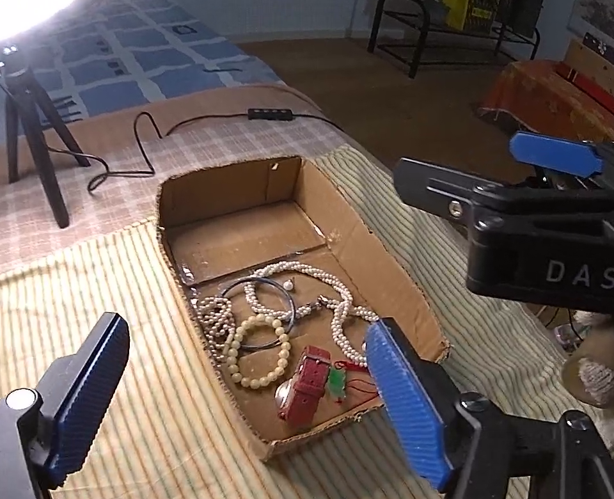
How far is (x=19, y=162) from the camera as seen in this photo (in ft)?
1.387

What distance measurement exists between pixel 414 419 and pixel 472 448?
0.064 feet

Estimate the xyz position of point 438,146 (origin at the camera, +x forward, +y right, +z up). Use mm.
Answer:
(1346, 486, 359)

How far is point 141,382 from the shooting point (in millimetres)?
282

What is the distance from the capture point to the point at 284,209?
1.440 ft

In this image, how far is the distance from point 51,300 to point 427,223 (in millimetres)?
425

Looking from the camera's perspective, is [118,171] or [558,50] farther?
[558,50]

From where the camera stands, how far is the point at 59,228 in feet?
1.209

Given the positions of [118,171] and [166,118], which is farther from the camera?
[166,118]

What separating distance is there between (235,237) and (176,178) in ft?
0.277

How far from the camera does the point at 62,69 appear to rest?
2.178ft

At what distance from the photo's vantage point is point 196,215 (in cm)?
39.8

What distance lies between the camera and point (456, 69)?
200.3 centimetres

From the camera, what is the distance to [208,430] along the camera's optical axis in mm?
271

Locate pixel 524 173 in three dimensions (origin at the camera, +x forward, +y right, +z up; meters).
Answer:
(1.346, 0.853, 0.269)

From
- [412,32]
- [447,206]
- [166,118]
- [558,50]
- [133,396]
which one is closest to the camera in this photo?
[447,206]

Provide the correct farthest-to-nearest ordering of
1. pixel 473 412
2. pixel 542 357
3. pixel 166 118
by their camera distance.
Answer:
pixel 166 118
pixel 542 357
pixel 473 412

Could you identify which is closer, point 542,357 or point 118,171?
point 542,357

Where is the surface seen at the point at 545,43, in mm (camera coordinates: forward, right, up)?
(2470, 2034, 1586)

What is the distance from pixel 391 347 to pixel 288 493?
0.688 ft

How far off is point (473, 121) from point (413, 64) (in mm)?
418

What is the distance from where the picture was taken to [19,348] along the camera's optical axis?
0.879ft

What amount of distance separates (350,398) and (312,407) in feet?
0.223
